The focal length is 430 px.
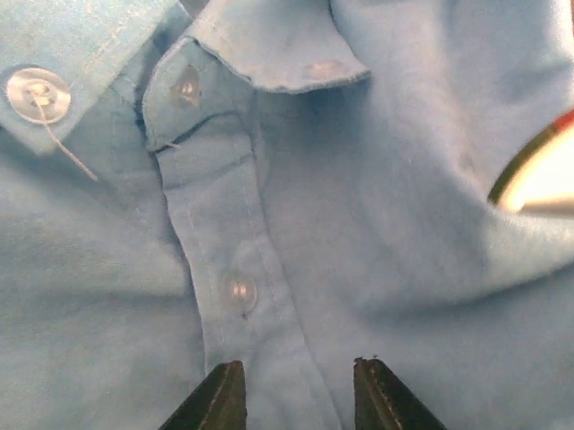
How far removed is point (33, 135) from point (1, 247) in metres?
0.026

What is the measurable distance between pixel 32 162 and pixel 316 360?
0.092 m

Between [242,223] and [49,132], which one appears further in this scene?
[242,223]

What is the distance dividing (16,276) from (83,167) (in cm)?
3.0

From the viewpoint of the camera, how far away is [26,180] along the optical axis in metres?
0.099

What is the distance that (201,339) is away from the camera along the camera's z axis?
0.376 ft

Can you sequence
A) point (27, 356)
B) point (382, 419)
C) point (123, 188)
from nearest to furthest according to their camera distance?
point (382, 419) → point (27, 356) → point (123, 188)

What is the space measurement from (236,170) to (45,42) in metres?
0.059

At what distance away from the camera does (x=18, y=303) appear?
0.307ft

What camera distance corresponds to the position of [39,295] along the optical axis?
3.77 inches

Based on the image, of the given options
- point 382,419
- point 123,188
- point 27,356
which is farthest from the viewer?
point 123,188

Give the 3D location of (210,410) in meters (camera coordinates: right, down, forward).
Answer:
(-0.012, 0.032, 0.068)

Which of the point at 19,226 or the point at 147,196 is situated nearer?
the point at 19,226

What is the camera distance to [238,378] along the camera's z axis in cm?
8.4

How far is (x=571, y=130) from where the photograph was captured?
56 mm

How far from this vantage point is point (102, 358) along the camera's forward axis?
3.99 inches

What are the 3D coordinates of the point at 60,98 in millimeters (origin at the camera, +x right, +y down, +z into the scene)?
(-54, -28, 104)

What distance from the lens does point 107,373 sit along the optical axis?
0.331ft

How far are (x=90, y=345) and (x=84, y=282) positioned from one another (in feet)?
0.049

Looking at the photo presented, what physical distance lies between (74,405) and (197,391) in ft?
0.128

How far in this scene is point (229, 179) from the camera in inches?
5.26

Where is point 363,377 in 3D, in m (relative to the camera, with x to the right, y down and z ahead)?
(0.015, 0.032, 0.082)

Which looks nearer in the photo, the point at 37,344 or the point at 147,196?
the point at 37,344
